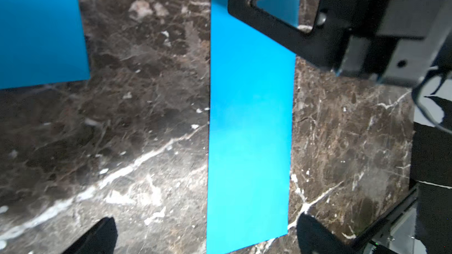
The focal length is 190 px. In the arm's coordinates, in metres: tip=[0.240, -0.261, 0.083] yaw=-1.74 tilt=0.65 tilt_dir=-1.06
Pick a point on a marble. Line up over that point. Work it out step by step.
Marble: at (59, 156)
Going straight down, the gripper lands at: (162, 178)
Offset right in the image ≈ -0.066 m
Offset up in the image ≈ 0.026 m
Image right, in the arm's axes = (cos(yaw), sin(yaw)) = (cos(-1.74), sin(-1.74)) = (-0.168, -0.986)
Image up, in the arm's axes = (-sin(yaw), cos(yaw)) = (0.986, -0.168)
Move = offset right * image right + offset up * image up = -0.066 * (-0.168, -0.986) + 0.026 * (0.986, -0.168) = (0.037, 0.061) m
Target = tip + move = (0.240, -0.261) + (0.037, 0.061) = (0.277, -0.200) m
Length of the move = sqrt(0.037^2 + 0.061^2) = 0.071 m
Lined up before the move (within 0.02 m)? 0.071 >= 0.02, so no
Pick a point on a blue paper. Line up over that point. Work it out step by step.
Blue paper: at (251, 65)
Going straight down, the gripper lands at: (162, 178)
Offset right in the image ≈ 0.094 m
Offset up in the image ≈ 0.093 m
Image right, in the arm's axes = (cos(yaw), sin(yaw)) = (cos(-1.74), sin(-1.74)) = (-0.168, -0.986)
Image up, in the arm's axes = (-sin(yaw), cos(yaw)) = (0.986, -0.168)
Move = offset right * image right + offset up * image up = 0.094 * (-0.168, -0.986) + 0.093 * (0.986, -0.168) = (0.076, -0.108) m
Target = tip + move = (0.240, -0.261) + (0.076, -0.108) = (0.316, -0.369) m
Length of the move = sqrt(0.076^2 + (-0.108)^2) = 0.132 m
Lined up before the move (within 0.02 m)? 0.132 >= 0.02, so no
